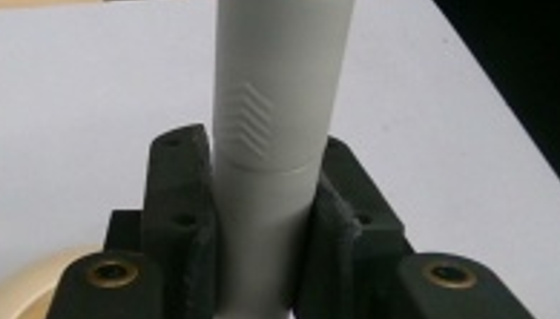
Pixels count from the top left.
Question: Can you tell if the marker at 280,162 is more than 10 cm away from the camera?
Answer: No.

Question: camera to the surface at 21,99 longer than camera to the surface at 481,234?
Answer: No.

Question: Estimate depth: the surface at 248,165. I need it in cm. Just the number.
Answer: 8.3

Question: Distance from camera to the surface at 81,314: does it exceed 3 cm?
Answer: Yes.

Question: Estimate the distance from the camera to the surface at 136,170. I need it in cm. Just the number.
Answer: 31.2

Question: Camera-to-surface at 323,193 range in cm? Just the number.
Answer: 9.1

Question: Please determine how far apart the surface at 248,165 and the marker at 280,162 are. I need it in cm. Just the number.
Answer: 0.4

